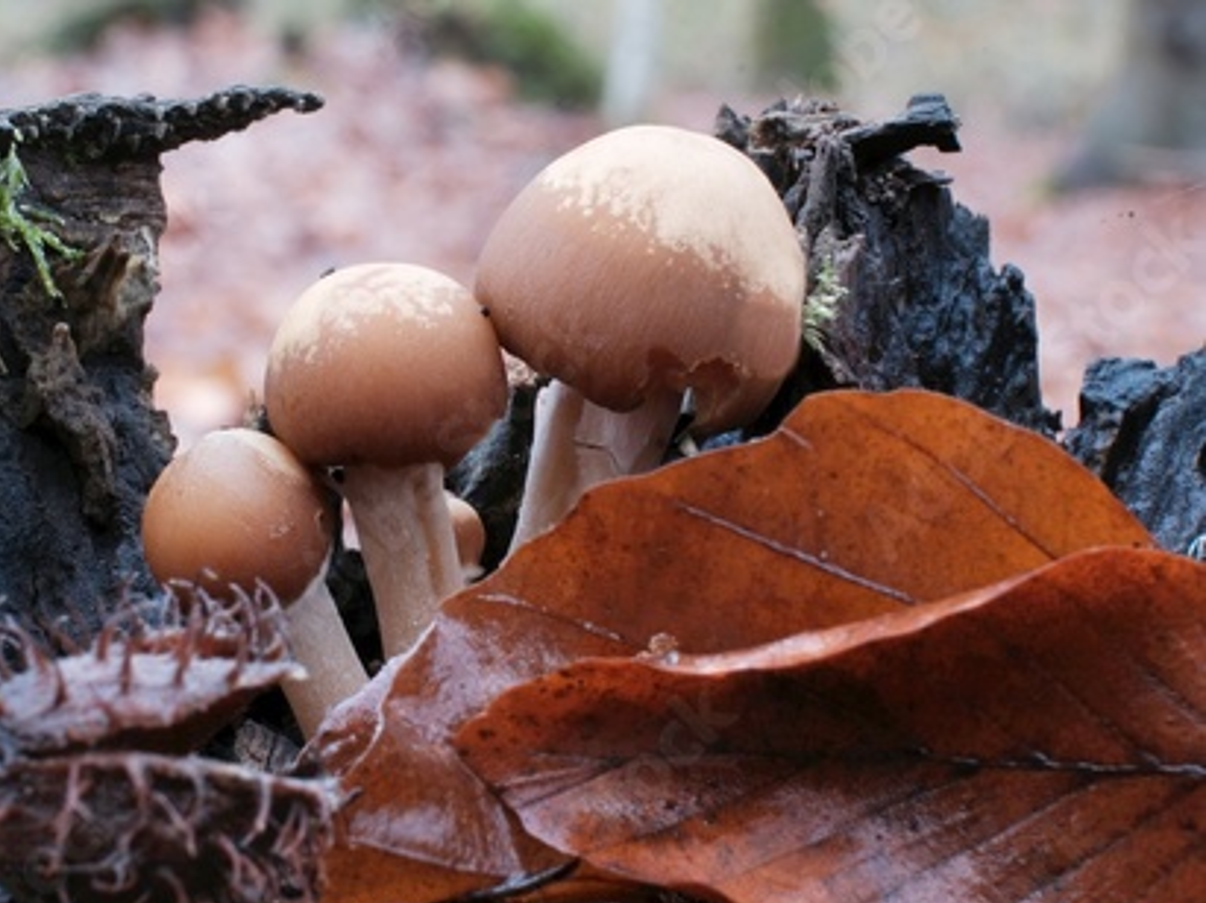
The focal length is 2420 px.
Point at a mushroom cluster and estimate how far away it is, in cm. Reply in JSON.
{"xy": [432, 379], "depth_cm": 22.8}
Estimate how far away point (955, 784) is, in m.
0.19
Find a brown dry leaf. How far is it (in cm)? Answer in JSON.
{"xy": [693, 587], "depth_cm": 20.1}
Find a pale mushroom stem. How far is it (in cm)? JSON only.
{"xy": [403, 546], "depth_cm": 24.6}
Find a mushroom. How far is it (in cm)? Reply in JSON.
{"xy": [641, 303], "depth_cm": 22.4}
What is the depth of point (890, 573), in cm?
20.1
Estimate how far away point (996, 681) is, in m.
0.19
